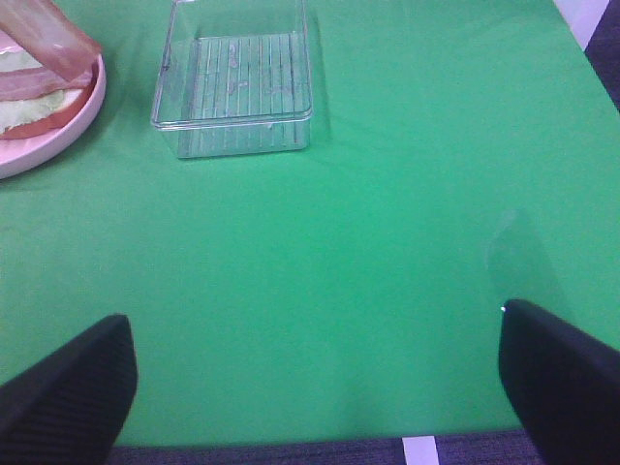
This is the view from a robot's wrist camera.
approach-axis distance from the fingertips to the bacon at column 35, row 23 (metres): 0.317
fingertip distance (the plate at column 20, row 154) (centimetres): 38.0
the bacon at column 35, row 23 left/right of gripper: left
